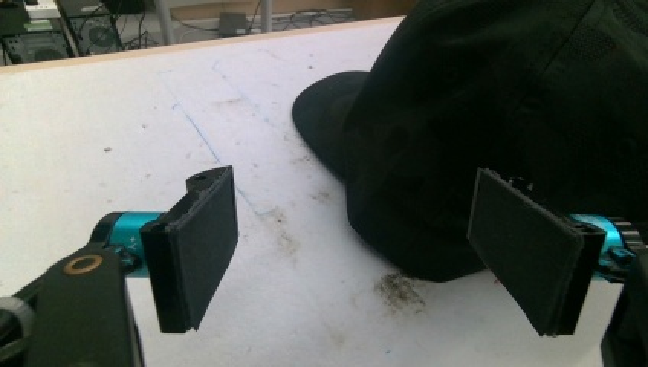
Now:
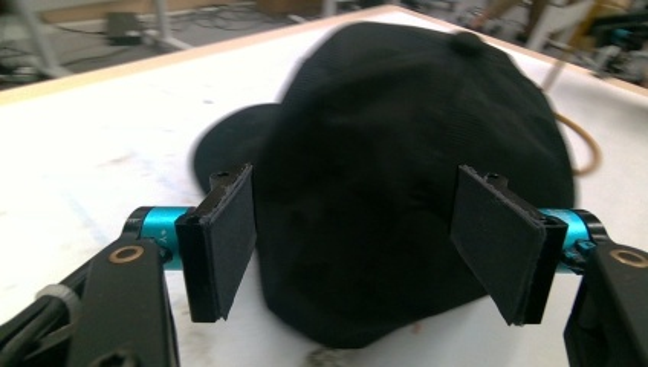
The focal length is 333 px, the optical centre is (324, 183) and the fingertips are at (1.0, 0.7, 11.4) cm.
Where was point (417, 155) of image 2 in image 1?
[535, 65]
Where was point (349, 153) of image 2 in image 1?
[459, 69]
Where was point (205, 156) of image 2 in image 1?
[303, 106]
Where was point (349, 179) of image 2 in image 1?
[456, 94]
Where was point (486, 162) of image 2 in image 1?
[615, 79]
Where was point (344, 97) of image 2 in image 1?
[460, 19]
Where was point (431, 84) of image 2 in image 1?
[558, 5]
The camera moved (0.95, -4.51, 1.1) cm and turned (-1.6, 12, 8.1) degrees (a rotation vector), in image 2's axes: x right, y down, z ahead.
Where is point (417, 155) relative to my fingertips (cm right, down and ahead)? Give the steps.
Match in image 1: (535, 65)
Lens distortion: small
Corrected for the turn = (535, 65) rotated by (1.6, -12, -8.1) degrees = (432, 45)
Disparity in y = 45 - 155 = -110 px
Pixels from centre = 45 - 183 = -138 px
Depth = (focal length * move down - pixels from centre * move ahead) / disparity = (333 * (-4.51) - (-138) * 1.1) / (-110) = (-1501.83 - (-151.8)) / (-110) = -1350.03 / (-110) = 12.3 cm
Right of the camera = (x - centre x) * depth / focal length = (417 - 324) * 12.3 / 333 = 3.4 cm
Down from the camera = (y - centre y) * depth / focal length = (155 - 183) * 12.3 / 333 = -1.0 cm
From the fingertips = (right, down, depth) - fingertips = (3.4, -1.0, 12.3) - (1.0, 0.7, 11.4) = (2.4, -1.7, 0.9) cm
Between the fingers? maybe
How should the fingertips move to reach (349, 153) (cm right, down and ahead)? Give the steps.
Match in image 1: (459, 69)
Lens distortion: small
Corrected for the turn = (459, 69) rotated by (1.6, -12, -8.1) degrees = (367, 53)
Disparity in y = 53 - 153 = -100 px
Pixels from centre = 53 - 183 = -130 px
Depth = (focal length * move down - pixels from centre * move ahead) / disparity = (333 * (-4.51) - (-130) * 1.1) / (-100) = (-1501.83 - (-143)) / (-100) = -1358.83 / (-100) = 13.6 cm
Right of the camera = (x - centre x) * depth / focal length = (349 - 324) * 13.6 / 333 = 1.0 cm
Down from the camera = (y - centre y) * depth / focal length = (153 - 183) * 13.6 / 333 = -1.2 cm
From the fingertips = (right, down, depth) - fingertips = (1.0, -1.2, 13.6) - (1.0, 0.7, 11.4) = (0.0, -1.9, 2.2) cm
Between the fingers? no
